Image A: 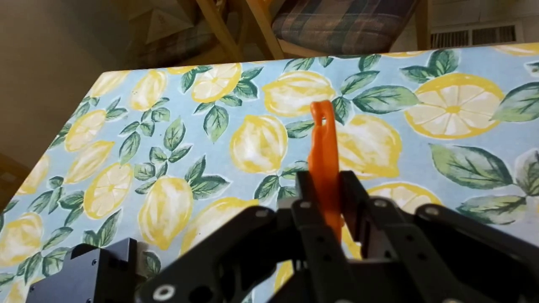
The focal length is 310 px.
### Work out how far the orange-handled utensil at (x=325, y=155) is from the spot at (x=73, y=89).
about 146.0 cm

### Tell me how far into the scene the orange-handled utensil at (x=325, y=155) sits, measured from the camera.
about 16.5 cm

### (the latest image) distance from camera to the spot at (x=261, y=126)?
about 35.1 cm

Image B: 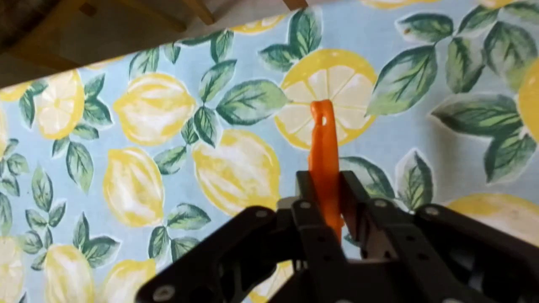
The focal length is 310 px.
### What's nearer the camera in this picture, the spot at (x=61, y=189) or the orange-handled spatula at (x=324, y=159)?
the orange-handled spatula at (x=324, y=159)

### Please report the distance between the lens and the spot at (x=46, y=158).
about 33.3 cm

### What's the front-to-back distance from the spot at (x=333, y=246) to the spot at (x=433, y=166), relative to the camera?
about 10.2 cm

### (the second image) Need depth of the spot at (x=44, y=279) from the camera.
about 31.8 cm

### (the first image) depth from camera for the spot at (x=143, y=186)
about 36.9 cm

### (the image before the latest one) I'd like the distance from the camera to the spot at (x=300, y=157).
about 30.9 cm

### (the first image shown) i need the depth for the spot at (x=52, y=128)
about 125.3 cm

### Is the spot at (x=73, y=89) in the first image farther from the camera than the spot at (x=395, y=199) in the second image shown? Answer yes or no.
yes

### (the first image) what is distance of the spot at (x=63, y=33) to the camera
about 124.6 cm

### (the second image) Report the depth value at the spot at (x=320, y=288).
about 7.4 cm

